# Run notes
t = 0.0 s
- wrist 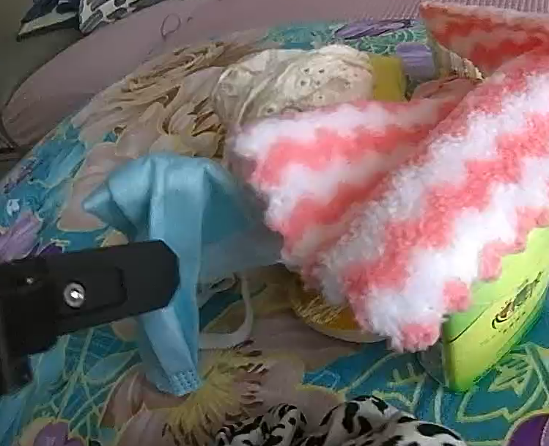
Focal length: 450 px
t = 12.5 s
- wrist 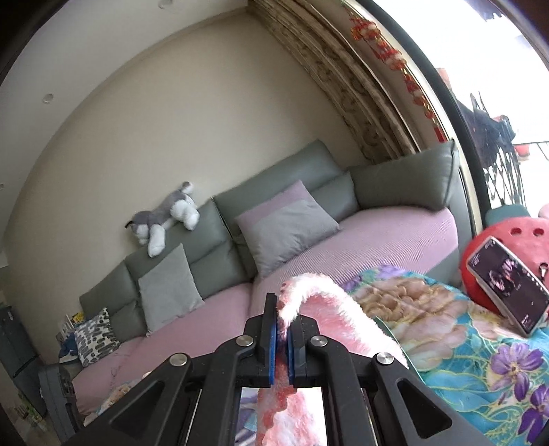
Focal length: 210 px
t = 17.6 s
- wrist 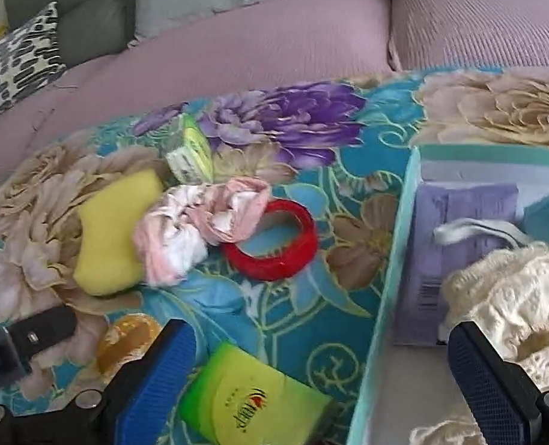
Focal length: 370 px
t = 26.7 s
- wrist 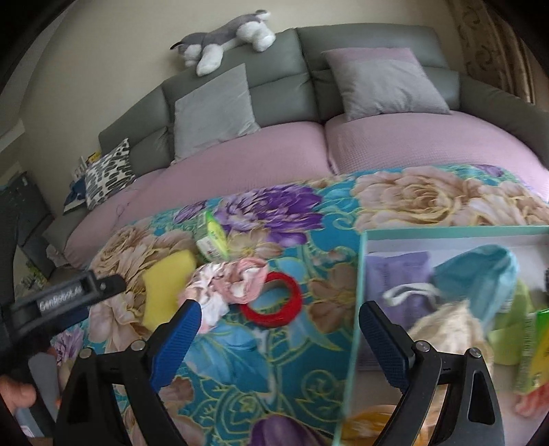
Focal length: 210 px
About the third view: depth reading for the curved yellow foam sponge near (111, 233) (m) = 0.25
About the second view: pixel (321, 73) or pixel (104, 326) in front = pixel (104, 326)
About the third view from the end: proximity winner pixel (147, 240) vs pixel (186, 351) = pixel (186, 351)
